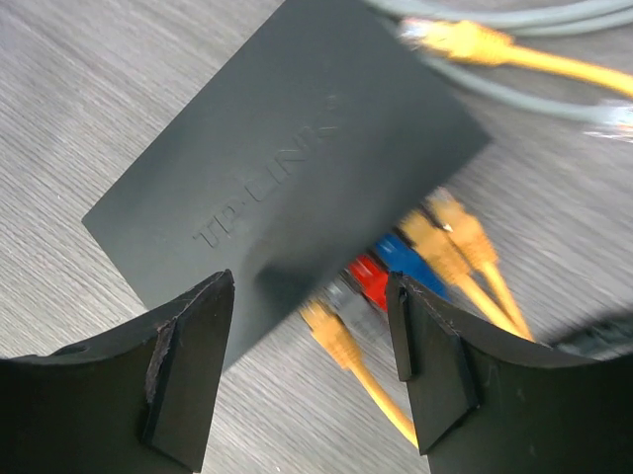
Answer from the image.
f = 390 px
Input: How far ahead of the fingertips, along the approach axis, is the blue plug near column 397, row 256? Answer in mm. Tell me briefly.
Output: 14 mm along the approach axis.
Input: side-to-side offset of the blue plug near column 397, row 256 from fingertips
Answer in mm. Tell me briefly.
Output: Probably 35 mm right.
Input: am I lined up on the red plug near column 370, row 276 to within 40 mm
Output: Yes.
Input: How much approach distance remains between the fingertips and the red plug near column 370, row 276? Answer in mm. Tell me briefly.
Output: That'd be 13 mm.
